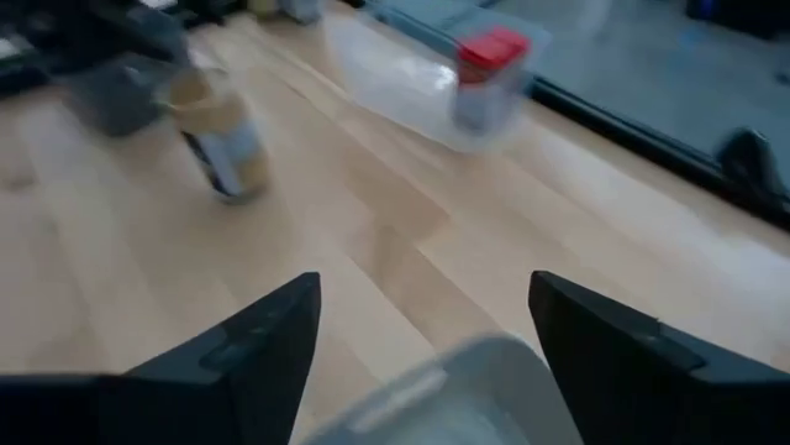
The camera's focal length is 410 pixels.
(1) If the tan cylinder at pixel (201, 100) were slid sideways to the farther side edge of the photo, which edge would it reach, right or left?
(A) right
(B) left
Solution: A
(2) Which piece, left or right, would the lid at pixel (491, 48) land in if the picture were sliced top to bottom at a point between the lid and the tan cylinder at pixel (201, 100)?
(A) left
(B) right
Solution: B
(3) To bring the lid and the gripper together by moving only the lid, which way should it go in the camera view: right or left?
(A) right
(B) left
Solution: B
